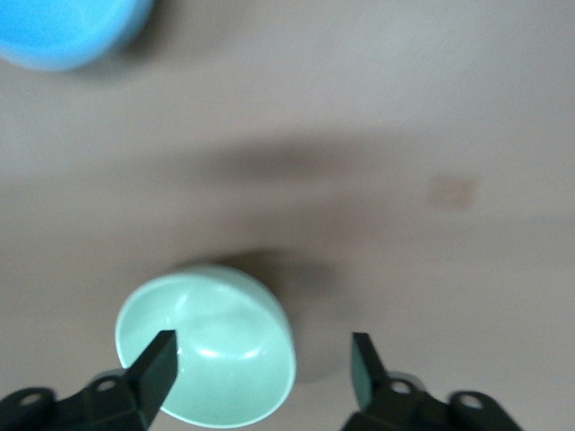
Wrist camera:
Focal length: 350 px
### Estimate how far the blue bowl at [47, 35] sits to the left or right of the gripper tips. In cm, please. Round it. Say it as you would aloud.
Left: fourteen centimetres.

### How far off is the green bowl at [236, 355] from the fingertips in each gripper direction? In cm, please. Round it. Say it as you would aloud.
Left: three centimetres, down: seven centimetres, forward: eleven centimetres.

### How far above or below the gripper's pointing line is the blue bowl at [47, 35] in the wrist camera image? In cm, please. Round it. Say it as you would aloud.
Up: seventeen centimetres.

